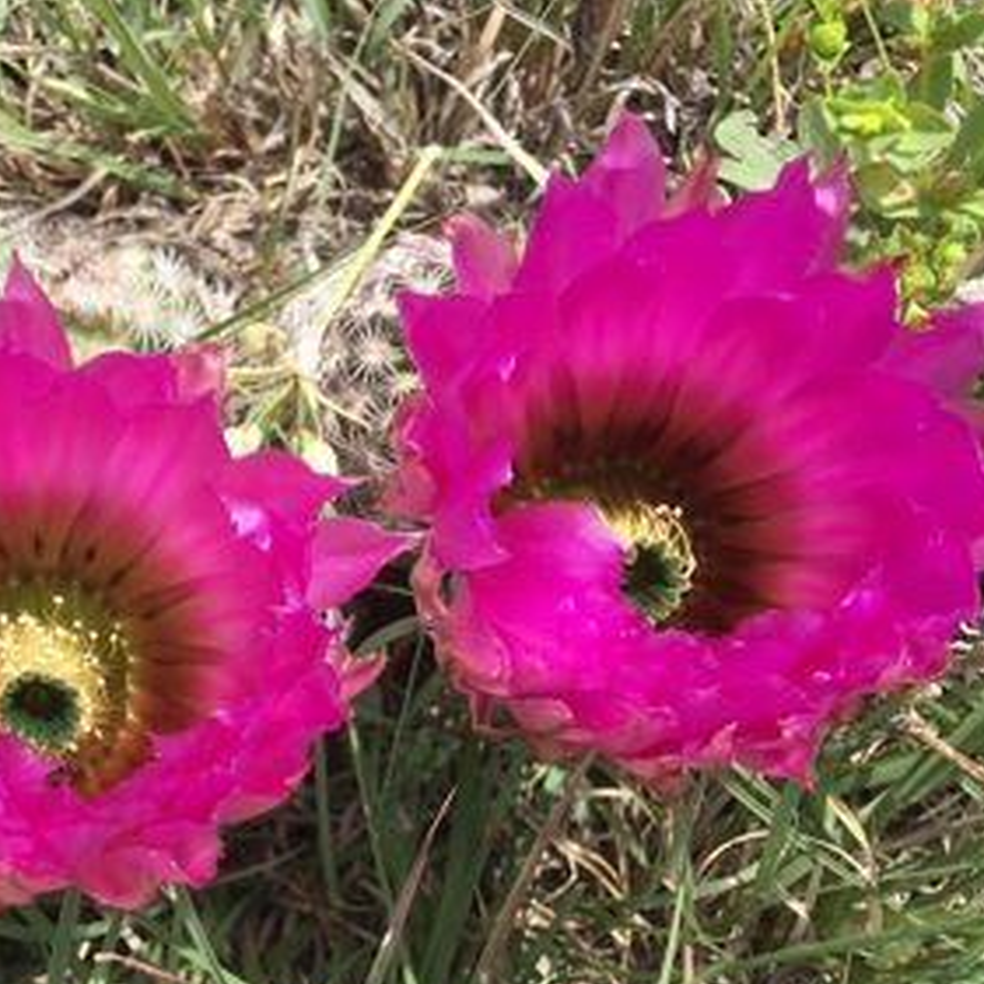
Tell me the distance from the viewpoint to the yellow stamen cluster seen at (635, 530). Use m. Answer: Looks like 0.349 m.
